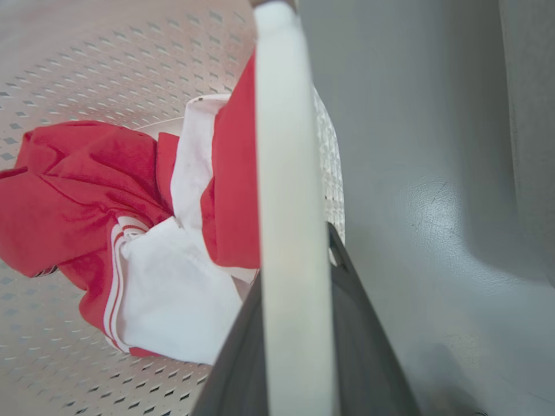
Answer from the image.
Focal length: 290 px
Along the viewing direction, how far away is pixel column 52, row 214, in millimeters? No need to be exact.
I'd say 184 mm.
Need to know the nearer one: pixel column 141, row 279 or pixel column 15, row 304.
I'd say pixel column 141, row 279.
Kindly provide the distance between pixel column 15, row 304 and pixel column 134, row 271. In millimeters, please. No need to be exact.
Estimated: 133 mm.
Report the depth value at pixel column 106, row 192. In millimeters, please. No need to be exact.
Approximately 186 mm.
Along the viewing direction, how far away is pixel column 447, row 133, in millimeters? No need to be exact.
Maybe 205 mm.
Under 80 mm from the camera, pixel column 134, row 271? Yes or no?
No.
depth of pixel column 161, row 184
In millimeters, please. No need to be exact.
203 mm from the camera.
